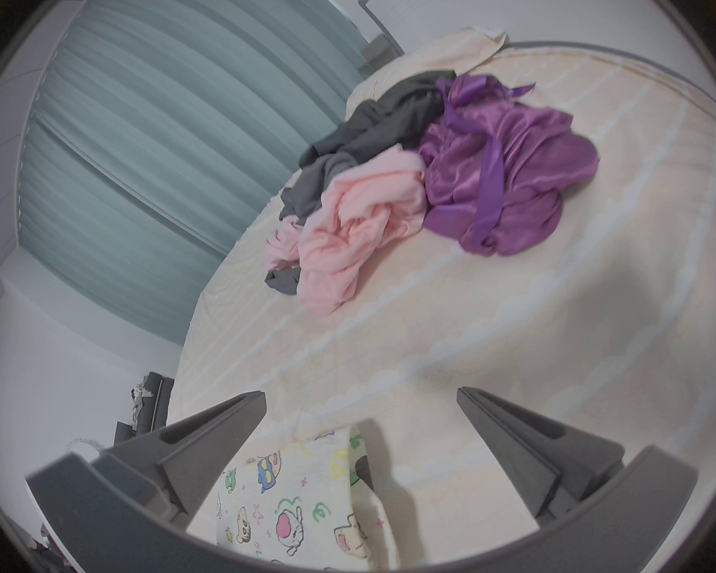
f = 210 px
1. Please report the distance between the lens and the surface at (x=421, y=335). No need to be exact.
Approximately 17 centimeters.
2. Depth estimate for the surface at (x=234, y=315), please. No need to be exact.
Approximately 52 centimeters.
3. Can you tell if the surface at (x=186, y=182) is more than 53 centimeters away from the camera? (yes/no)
Yes.
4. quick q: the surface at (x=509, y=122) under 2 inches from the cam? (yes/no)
No.
